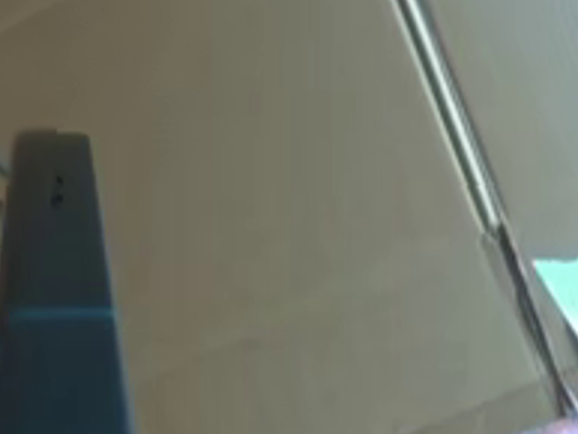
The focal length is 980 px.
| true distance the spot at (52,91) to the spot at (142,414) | 0.344 metres |
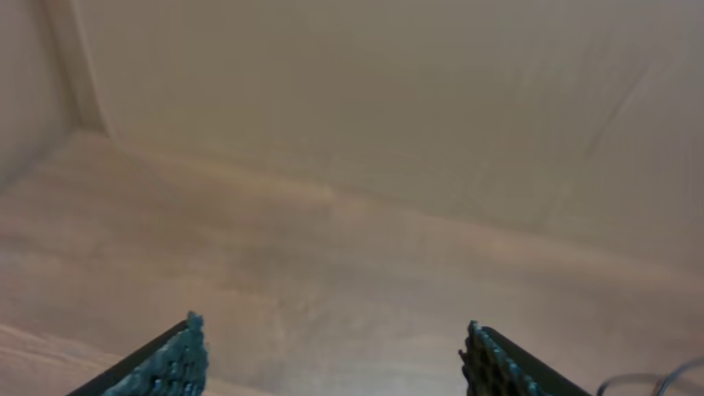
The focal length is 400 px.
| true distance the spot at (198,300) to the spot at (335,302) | 0.183 metres |
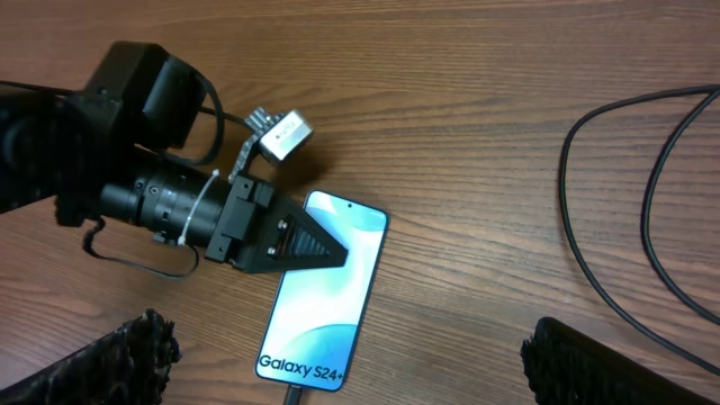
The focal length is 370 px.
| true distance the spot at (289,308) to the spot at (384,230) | 0.105 metres |
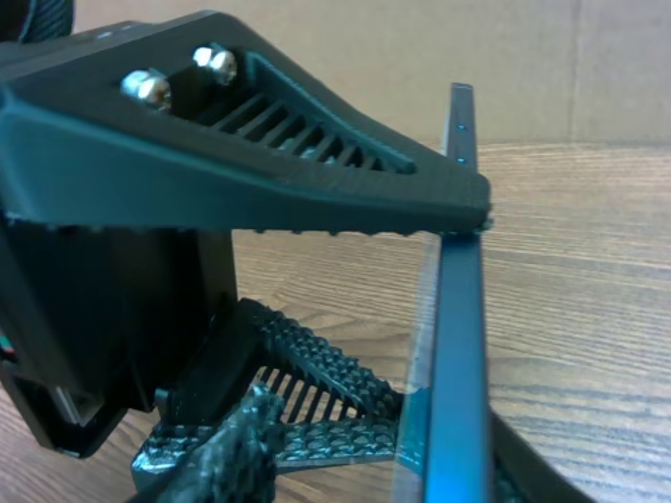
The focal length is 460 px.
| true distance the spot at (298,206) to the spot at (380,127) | 0.031 metres |
